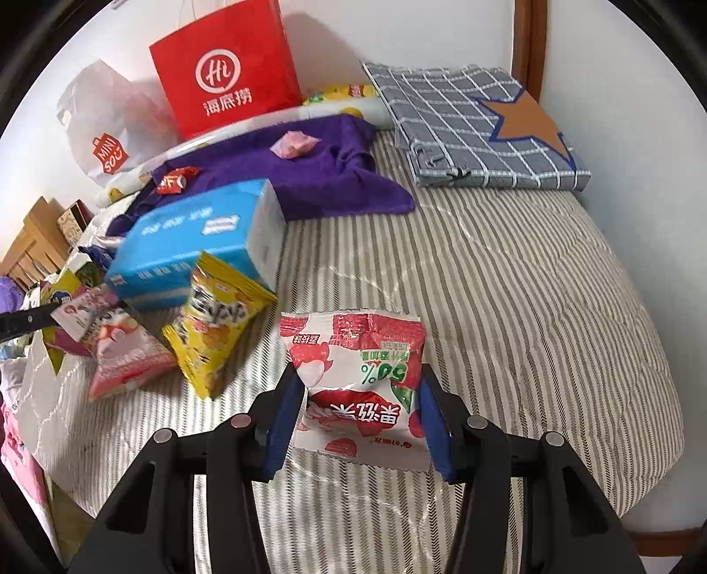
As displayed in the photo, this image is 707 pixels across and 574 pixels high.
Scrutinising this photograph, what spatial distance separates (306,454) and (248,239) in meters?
0.134

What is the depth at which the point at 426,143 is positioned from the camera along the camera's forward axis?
24.2cm

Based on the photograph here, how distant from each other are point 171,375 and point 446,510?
0.678 ft

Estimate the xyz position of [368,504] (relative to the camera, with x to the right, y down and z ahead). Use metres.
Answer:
(0.005, 0.112, 0.119)

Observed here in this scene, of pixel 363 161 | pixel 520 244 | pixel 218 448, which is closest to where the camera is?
pixel 218 448

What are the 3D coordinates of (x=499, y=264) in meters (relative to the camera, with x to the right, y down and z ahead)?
(0.114, -0.029, 0.200)

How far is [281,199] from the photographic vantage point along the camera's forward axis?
0.224 m

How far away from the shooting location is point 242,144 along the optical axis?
342mm

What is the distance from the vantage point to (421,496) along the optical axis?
0.387ft

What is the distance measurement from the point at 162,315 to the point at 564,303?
0.344 m

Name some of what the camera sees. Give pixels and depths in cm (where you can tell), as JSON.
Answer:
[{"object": "red candy", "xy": [176, 179], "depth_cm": 30.3}, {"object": "purple towel", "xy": [317, 176]}, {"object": "pink candy", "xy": [294, 143], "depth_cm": 30.3}]

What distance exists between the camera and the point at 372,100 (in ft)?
1.086

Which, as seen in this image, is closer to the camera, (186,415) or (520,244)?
(186,415)

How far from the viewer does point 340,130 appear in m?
0.310

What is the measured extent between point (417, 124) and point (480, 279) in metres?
0.192

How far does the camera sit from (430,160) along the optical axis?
0.768 feet

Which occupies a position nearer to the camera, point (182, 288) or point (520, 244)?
point (182, 288)

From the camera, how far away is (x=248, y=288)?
174 mm
